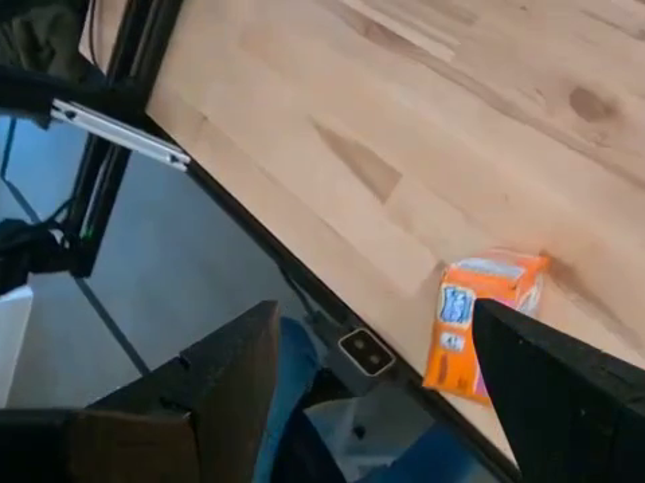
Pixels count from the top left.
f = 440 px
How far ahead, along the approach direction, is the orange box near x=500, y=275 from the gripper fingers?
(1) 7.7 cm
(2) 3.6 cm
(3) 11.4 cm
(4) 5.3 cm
3
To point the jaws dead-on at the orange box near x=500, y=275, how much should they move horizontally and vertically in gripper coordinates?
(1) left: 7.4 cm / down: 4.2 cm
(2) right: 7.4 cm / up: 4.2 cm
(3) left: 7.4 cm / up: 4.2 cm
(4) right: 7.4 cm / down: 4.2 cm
4
